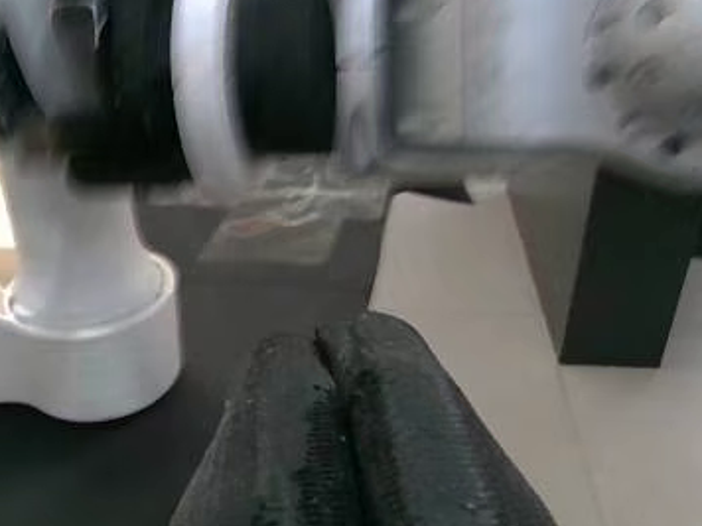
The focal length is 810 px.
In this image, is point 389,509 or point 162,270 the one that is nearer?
point 389,509

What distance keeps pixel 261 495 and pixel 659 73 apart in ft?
0.49

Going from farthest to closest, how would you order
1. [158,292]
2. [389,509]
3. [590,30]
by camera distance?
1. [158,292]
2. [590,30]
3. [389,509]

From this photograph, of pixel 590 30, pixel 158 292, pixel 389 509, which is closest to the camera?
pixel 389 509

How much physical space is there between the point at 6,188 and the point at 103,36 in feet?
0.36

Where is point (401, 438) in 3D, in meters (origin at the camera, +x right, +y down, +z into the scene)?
(0.004, 0.015, 0.069)

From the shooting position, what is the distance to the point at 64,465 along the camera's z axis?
0.918 feet

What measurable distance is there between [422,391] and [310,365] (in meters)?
0.01

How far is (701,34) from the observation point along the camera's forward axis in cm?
17.3

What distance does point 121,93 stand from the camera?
0.18m

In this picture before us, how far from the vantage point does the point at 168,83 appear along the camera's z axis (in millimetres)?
177

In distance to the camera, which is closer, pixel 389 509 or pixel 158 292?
pixel 389 509

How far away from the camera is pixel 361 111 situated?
18.8cm

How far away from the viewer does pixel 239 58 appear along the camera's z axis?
180mm

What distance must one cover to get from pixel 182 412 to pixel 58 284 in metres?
0.07

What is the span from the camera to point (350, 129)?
0.19m

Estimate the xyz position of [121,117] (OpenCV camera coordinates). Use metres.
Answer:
(-0.053, -0.034, 0.183)

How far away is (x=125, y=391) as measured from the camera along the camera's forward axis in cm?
30.4

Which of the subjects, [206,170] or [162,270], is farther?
[162,270]

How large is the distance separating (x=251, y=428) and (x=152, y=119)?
0.13 meters

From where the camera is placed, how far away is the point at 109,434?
11.68 inches

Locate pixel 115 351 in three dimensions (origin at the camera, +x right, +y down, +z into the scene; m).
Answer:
(-0.088, 0.033, 0.295)
